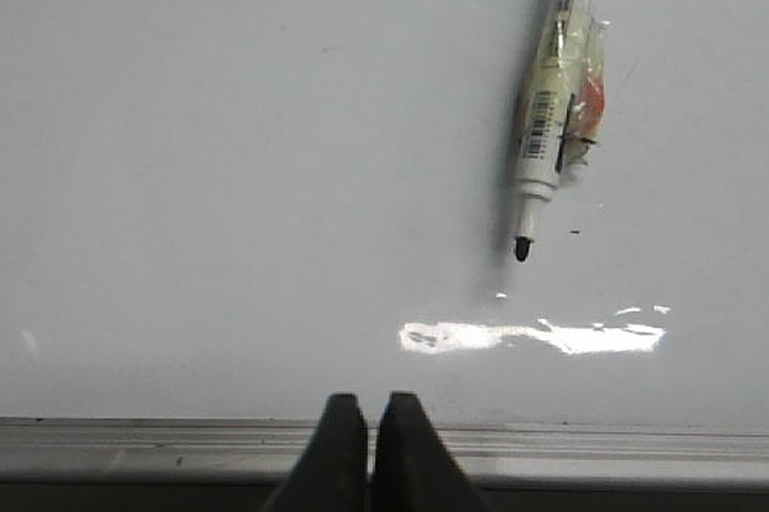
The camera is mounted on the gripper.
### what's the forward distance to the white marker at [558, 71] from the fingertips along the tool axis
15.8 centimeters along the approach axis.

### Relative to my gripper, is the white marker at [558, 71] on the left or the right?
It's right for the white marker at [558, 71].

